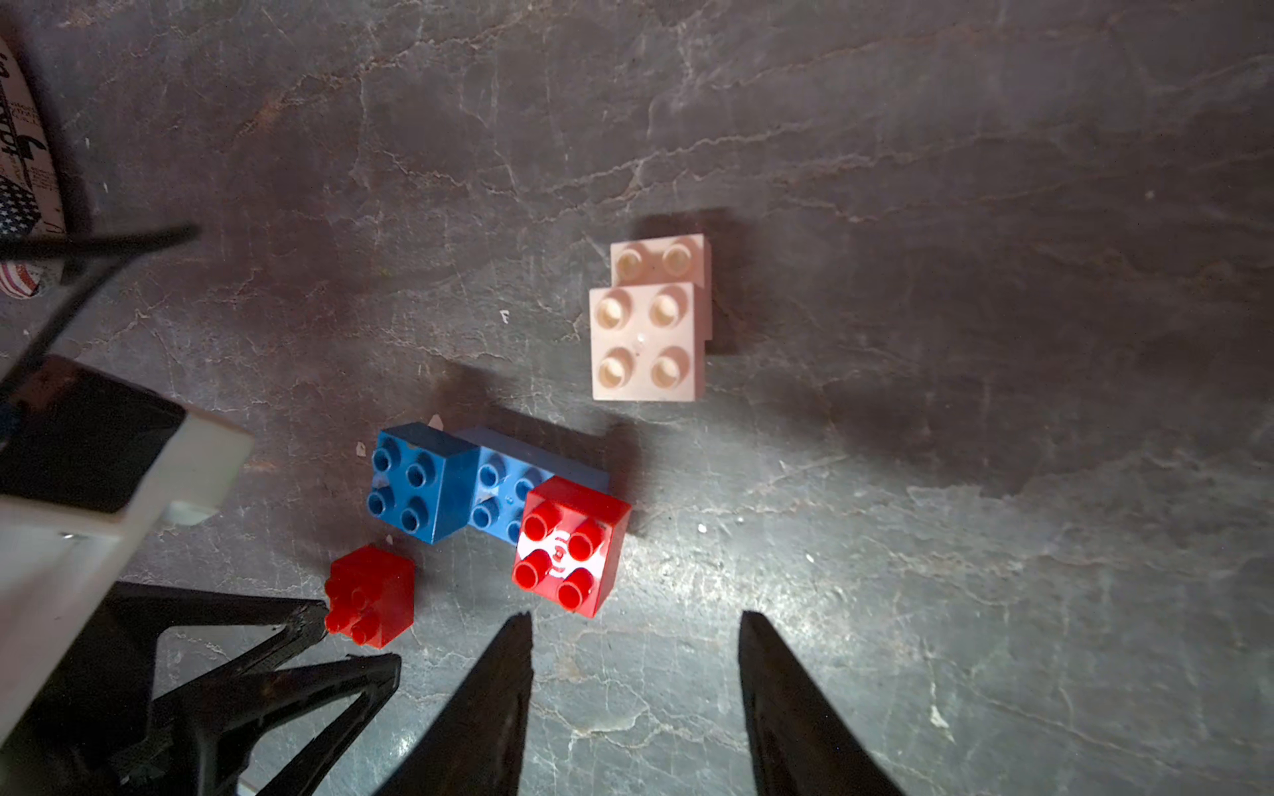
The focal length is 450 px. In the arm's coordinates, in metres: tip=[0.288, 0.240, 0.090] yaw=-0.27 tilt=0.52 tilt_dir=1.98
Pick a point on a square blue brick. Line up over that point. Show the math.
Square blue brick: at (422, 462)
Where the gripper would land: (702, 519)
Gap right in the picture ≈ -0.092 m
Gap up in the picture ≈ 0.021 m
Picture right, in the arm's axes = (cos(yaw), sin(yaw)) = (cos(-0.27), sin(-0.27)) = (0.964, -0.267)
Picture up, in the arm's axes = (-sin(yaw), cos(yaw)) = (0.267, 0.964)
Move = gap right · picture right + gap up · picture up = -0.092 · (0.964, -0.267) + 0.021 · (0.267, 0.964) = (-0.083, 0.045) m
New position = tip + move = (0.288, 0.240) + (-0.083, 0.045) = (0.205, 0.285) m
Length of the move = √((-0.083)² + 0.045²) = 0.094 m
Lined up already (within 0.02 m)? 0.094 ≥ 0.02, so no
